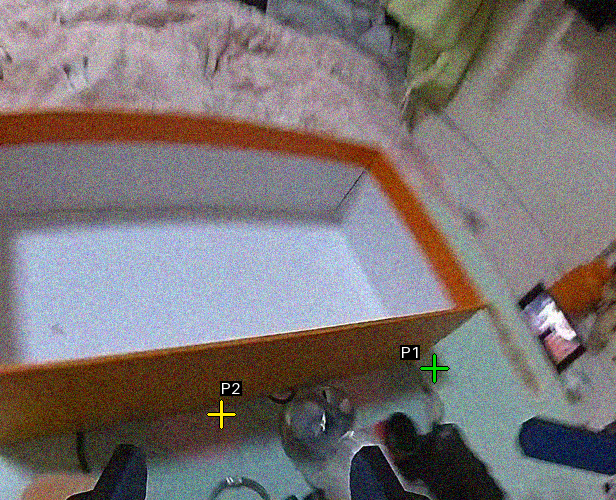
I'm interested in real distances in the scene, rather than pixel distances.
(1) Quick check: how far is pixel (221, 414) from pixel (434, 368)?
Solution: 0.155 meters
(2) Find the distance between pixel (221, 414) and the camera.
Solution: 0.184 meters
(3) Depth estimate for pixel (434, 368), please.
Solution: 0.276 meters
